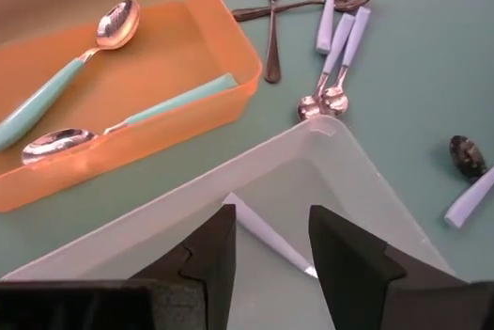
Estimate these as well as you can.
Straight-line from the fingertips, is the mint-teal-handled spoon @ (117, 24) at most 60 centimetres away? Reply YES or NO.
YES

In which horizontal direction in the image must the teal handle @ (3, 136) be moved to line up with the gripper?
Right

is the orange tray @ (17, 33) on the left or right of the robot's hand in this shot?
Left

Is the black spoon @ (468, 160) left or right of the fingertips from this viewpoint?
Right

